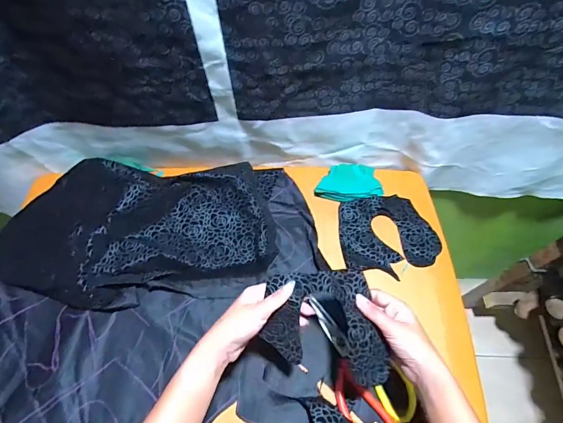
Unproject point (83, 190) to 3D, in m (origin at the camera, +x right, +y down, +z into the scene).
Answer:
(-0.329, -0.034, 0.581)

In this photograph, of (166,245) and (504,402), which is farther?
(504,402)

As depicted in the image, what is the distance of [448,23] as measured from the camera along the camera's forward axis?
414mm

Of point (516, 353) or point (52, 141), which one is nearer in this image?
point (52, 141)

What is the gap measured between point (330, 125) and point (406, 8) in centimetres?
21.6

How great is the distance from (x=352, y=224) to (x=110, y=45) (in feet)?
1.458

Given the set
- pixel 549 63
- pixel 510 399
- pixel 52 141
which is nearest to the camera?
pixel 549 63

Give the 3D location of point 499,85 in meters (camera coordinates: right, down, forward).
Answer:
(0.303, -0.175, 0.486)

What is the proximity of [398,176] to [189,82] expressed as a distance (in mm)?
402

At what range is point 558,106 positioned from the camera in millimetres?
520

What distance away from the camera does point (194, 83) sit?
0.478 m

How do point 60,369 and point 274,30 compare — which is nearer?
point 274,30

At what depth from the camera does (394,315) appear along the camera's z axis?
1.385 feet

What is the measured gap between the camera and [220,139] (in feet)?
1.938

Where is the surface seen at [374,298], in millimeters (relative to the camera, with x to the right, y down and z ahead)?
(117, 109, 437)

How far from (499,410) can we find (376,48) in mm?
1278

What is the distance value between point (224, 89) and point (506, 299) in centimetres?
100.8

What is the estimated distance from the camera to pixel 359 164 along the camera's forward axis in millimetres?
649

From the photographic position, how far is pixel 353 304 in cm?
42.8

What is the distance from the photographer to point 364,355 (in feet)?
1.342

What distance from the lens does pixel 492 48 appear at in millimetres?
430

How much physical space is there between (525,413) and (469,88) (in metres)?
1.136

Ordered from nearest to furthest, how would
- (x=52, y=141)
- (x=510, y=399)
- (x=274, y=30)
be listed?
(x=274, y=30), (x=52, y=141), (x=510, y=399)
